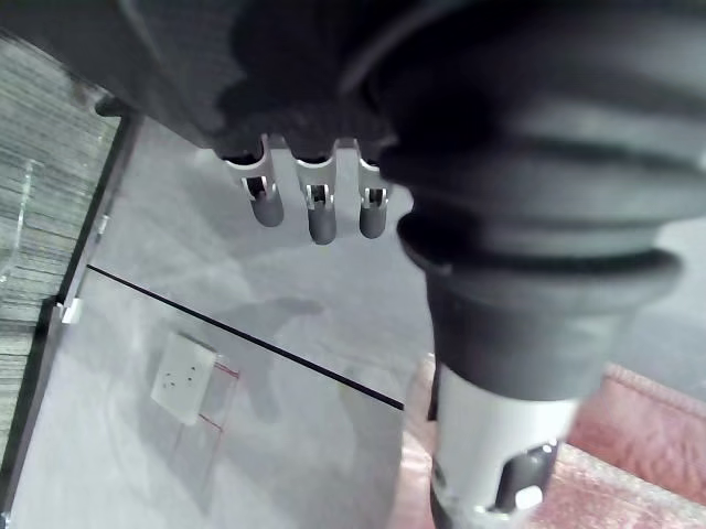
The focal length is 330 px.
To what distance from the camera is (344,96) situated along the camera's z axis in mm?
68

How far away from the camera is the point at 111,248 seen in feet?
1.59

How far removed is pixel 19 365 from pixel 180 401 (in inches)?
15.45

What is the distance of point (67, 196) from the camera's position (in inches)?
20.88

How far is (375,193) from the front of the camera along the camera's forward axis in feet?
0.51

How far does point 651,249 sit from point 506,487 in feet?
0.21

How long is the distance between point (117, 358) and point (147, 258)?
0.14 m

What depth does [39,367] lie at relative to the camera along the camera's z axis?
52.5cm

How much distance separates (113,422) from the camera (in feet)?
1.37

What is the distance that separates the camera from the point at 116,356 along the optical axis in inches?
17.20

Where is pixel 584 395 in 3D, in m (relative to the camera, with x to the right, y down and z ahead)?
(0.046, 0.025, 0.070)

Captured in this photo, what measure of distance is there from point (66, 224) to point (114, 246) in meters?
0.14

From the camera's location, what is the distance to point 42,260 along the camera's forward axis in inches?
20.71

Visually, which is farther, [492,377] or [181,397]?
[181,397]

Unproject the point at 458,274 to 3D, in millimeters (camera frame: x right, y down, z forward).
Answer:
(18, 0, 63)

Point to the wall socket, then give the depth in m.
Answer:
(182, 378), 0.370 m

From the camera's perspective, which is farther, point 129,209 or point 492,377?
point 129,209

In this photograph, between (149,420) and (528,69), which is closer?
(528,69)
